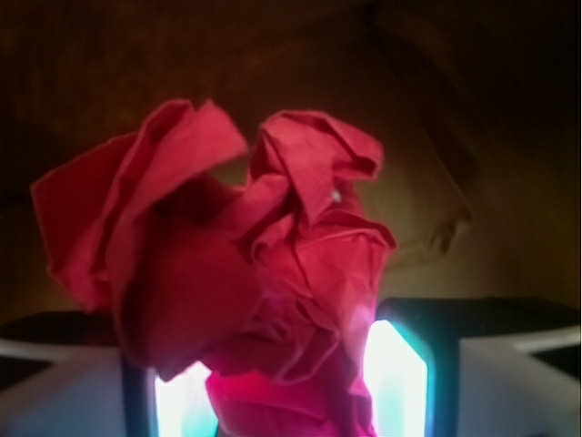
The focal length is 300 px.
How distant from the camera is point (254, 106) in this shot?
0.133 metres

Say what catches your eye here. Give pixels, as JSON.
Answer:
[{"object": "red paper", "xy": [273, 263]}]

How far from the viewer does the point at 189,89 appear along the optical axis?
0.424 ft
